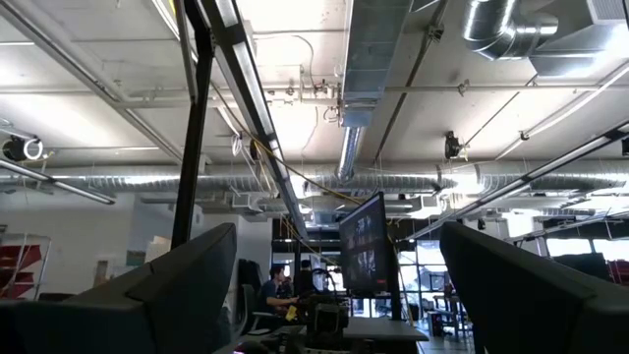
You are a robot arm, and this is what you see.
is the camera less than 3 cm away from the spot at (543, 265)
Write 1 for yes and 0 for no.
0
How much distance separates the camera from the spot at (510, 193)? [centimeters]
roughly 395 cm
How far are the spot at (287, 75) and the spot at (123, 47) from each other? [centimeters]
roughly 123 cm
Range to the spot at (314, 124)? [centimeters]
roughly 322 cm
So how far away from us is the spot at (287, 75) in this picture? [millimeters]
roughly 2604 mm
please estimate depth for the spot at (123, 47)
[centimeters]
roughly 236 cm
